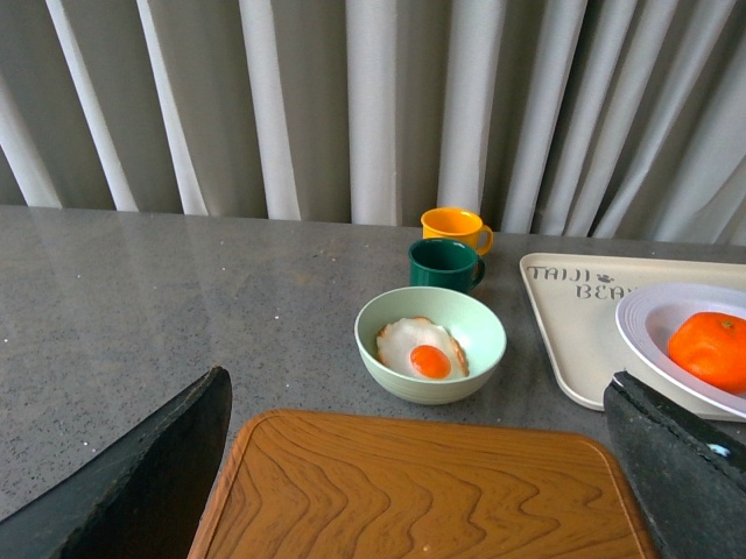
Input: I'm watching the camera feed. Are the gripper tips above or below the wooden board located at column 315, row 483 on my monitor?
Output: above
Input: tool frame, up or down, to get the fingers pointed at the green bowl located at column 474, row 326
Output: down
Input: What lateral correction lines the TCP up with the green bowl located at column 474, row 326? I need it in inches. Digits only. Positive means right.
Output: 3.5
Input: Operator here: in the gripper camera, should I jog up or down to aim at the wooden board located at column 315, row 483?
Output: down
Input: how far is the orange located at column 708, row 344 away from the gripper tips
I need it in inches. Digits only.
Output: 16.4
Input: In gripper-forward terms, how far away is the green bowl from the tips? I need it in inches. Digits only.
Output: 11.1
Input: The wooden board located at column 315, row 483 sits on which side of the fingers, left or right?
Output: left
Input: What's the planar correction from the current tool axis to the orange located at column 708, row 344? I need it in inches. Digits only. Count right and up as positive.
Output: (11.2, -6.9)
